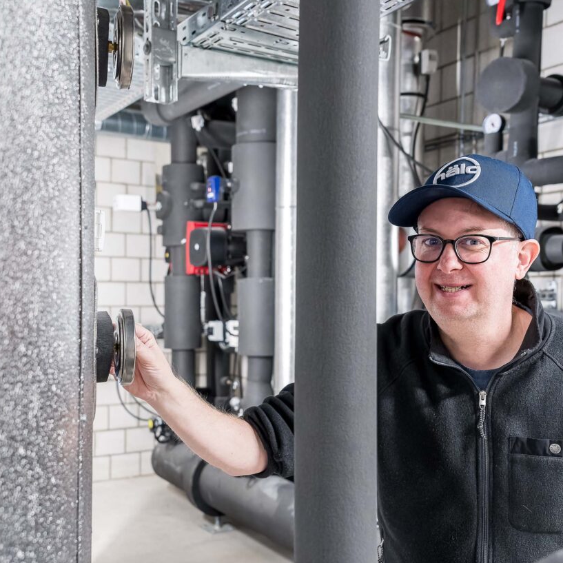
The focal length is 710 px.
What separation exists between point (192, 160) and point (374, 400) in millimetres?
4224

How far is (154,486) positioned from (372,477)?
4.69m

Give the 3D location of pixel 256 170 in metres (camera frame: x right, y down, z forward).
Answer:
(-0.14, -0.59, 3.82)

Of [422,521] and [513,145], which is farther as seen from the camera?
[513,145]

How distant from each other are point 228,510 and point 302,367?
338cm

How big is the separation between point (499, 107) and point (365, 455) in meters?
2.70

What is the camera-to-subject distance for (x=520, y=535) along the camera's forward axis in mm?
1300

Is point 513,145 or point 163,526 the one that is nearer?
point 513,145

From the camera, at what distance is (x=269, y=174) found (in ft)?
12.6

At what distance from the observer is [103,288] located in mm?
5198

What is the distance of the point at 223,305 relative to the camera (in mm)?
4687

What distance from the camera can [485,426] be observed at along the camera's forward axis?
1.33 meters

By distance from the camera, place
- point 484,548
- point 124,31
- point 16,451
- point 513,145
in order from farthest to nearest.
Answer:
point 513,145 → point 484,548 → point 124,31 → point 16,451

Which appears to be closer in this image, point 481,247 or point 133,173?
point 481,247

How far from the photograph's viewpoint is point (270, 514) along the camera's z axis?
3.40m

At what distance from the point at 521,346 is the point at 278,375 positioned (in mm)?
2336

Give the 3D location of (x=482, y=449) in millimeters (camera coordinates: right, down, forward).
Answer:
(375, 315, 1322)

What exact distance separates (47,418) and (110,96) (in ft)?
11.0

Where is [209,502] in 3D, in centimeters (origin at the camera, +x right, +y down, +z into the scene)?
(-41, 124, 395)

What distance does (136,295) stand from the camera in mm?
5323

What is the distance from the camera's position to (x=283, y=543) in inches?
132

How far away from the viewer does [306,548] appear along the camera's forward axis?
575 mm

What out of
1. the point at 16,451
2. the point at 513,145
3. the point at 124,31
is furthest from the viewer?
the point at 513,145
